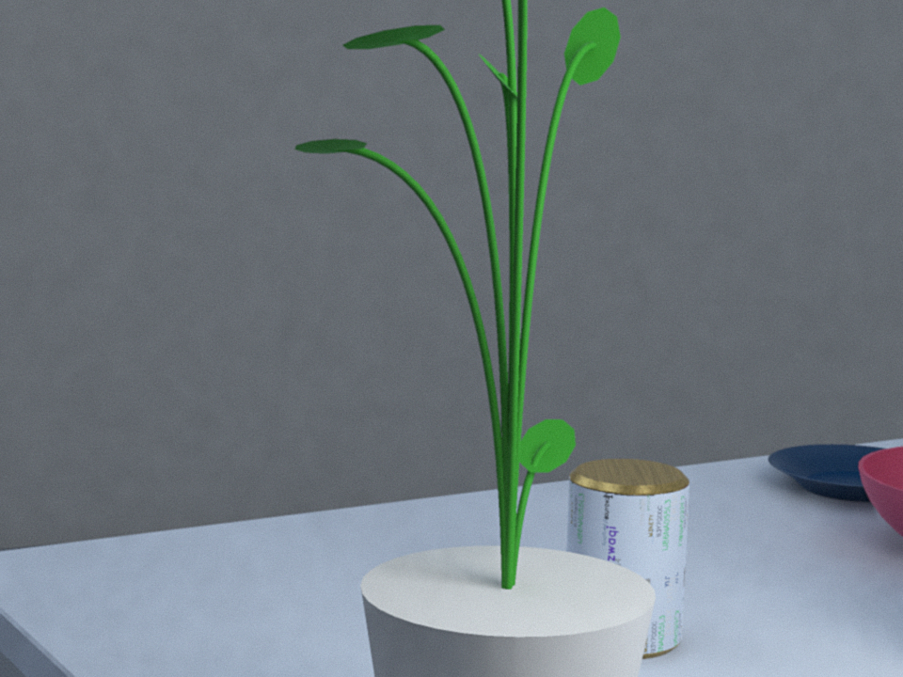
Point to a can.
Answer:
[636,532]

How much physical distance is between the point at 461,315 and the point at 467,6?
2.243ft

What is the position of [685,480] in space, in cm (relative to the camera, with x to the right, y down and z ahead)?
(14.3, 8.7, 122.8)

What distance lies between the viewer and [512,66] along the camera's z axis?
89.7 centimetres

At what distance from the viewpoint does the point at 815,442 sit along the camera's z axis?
16.189 feet

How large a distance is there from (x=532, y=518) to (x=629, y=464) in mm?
288

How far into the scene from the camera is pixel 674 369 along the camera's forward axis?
186.47 inches

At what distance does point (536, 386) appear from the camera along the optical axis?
4.598 m

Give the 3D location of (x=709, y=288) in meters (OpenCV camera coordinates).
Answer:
(0.609, -0.119, 4.734)

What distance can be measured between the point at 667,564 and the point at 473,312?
1.155 ft

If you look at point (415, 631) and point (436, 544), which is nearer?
point (415, 631)

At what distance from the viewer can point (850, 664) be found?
1.229 meters

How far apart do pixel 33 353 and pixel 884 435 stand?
2149mm

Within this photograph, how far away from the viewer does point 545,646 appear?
34.86 inches

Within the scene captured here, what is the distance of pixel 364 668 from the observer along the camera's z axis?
1199mm

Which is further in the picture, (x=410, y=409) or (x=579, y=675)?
(x=410, y=409)

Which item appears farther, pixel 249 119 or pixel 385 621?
pixel 249 119

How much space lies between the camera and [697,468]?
169.8cm
